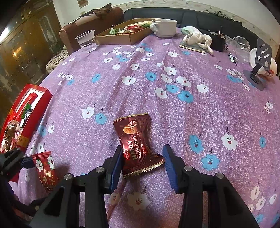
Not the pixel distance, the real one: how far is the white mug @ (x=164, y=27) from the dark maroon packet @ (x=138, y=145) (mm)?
363 millimeters.
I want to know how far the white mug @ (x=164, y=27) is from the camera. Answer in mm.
275 millimeters.
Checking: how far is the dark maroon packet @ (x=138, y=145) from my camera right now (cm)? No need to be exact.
11 centimeters.
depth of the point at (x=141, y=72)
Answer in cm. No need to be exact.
20 centimeters.
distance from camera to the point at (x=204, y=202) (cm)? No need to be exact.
8 centimeters.
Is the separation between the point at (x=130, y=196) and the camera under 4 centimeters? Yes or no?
No.
